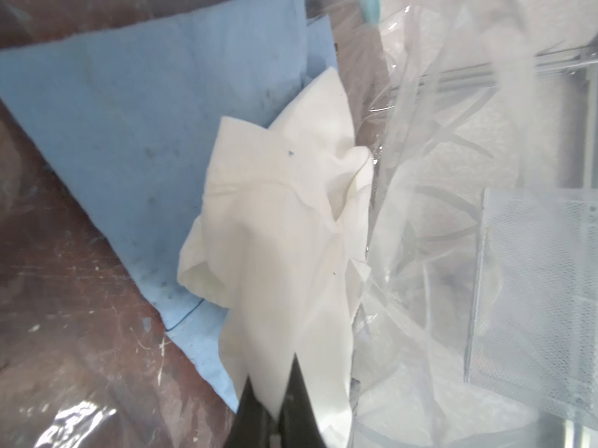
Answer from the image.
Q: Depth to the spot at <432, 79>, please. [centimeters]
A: 67.1 cm.
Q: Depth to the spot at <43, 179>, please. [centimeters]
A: 9.0 cm.
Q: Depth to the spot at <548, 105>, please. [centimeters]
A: 59.1 cm.
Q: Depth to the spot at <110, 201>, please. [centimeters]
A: 10.7 cm.
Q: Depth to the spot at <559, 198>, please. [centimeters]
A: 53.1 cm.
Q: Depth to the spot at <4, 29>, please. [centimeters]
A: 7.7 cm.
